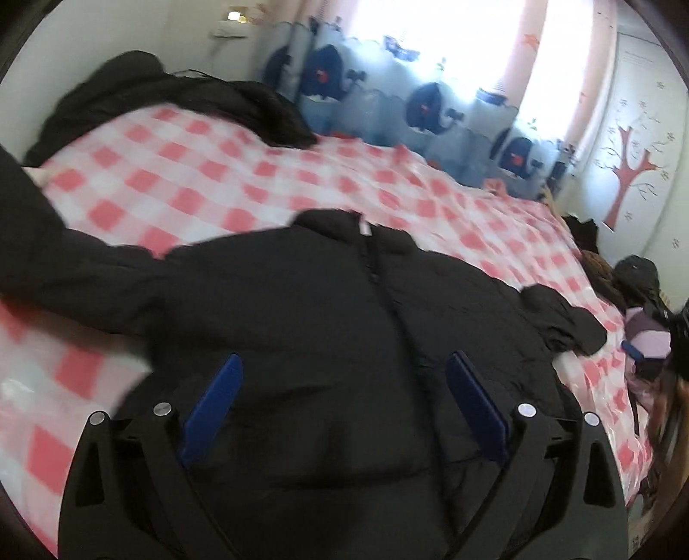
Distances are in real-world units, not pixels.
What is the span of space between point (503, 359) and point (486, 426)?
22.5 cm

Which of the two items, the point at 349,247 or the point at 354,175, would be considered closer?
the point at 349,247

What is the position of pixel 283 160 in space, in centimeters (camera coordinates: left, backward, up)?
(15.4, -62.0, 30.2)

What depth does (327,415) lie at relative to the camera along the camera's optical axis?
162mm

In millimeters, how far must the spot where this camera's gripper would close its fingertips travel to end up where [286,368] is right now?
72

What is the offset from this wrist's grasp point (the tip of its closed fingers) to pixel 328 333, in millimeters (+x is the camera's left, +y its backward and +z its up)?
(13, -105, -16)

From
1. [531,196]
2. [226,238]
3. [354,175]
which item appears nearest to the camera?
[226,238]

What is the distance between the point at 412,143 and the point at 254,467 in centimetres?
107.2

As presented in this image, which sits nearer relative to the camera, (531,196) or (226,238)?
(226,238)

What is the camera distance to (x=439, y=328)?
283 mm

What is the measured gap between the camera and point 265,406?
161mm

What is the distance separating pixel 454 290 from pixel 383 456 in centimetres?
28.7

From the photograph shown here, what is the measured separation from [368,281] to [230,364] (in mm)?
269

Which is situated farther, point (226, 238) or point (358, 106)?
point (358, 106)

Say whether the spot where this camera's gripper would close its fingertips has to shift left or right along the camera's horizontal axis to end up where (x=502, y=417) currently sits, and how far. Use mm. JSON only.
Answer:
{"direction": "right", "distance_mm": 51}

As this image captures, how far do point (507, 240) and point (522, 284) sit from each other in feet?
0.633

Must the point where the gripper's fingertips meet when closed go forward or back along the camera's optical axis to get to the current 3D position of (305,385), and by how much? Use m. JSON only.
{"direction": "forward", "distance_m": 0.043}

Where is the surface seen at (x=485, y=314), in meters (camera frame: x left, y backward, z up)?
(-0.200, -0.329, -0.051)

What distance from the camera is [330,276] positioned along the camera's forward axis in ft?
1.094

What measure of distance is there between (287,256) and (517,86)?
1.165 metres

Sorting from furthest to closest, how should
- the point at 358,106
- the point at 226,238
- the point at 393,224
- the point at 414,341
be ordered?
the point at 358,106 > the point at 393,224 > the point at 226,238 > the point at 414,341

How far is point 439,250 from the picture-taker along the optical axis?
0.533 meters

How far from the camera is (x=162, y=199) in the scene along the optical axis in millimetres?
357

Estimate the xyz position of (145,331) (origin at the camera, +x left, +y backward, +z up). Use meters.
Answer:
(0.178, -0.185, -0.049)

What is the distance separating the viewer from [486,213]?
748 millimetres

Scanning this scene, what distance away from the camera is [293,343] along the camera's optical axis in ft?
0.674

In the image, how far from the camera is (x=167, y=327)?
192 millimetres
